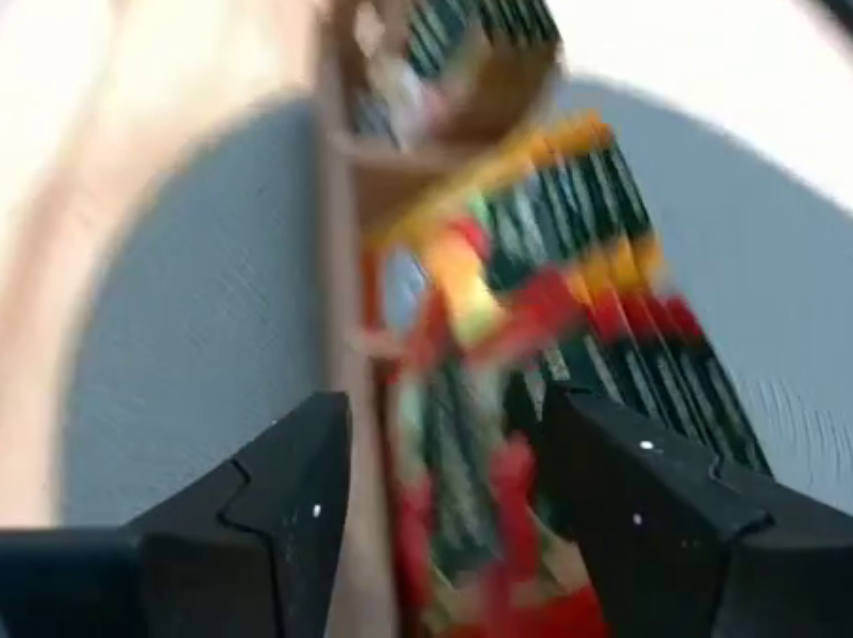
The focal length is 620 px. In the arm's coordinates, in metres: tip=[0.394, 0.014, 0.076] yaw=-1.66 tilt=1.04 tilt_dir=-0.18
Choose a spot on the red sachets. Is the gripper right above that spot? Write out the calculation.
Red sachets: at (476, 411)
Going straight down, the gripper lands at: (423, 483)
Error right in the picture ≈ 0.010 m
Error up in the picture ≈ 0.012 m
Picture right, in the arm's axes = (cos(yaw), sin(yaw)) = (cos(-1.66), sin(-1.66)) = (-0.089, -0.996)
Picture up, in the arm's axes = (-sin(yaw), cos(yaw)) = (0.996, -0.089)
Move = error right * picture right + error up * picture up = 0.010 * (-0.089, -0.996) + 0.012 * (0.996, -0.089) = (0.011, -0.011) m
Goal = tip + move = (0.394, 0.014) + (0.011, -0.011) = (0.405, 0.003) m
Length of the move = sqrt(0.011^2 + (-0.011)^2) = 0.016 m
Lined up (within 0.02 m)? 0.016 < 0.02, so yes
